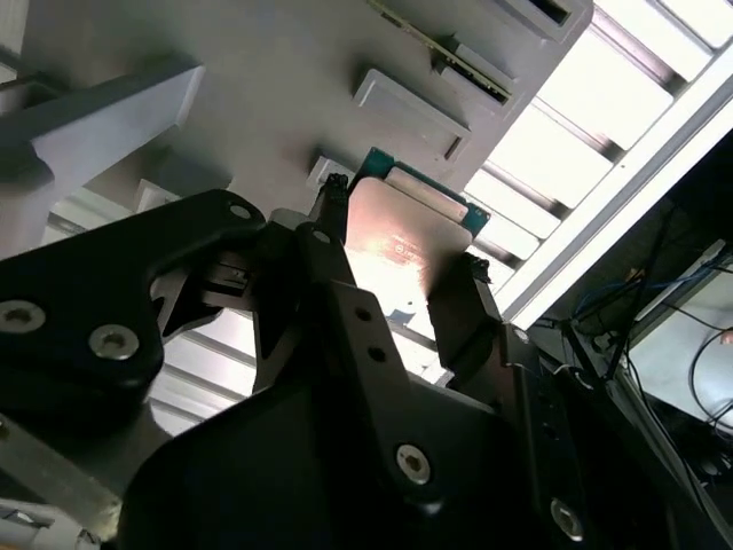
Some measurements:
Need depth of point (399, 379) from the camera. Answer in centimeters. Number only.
7.6
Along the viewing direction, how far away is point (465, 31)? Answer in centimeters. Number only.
20.3
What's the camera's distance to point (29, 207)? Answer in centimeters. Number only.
10.5
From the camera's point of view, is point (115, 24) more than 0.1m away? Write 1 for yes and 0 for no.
1
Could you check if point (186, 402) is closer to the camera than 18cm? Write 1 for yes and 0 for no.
0
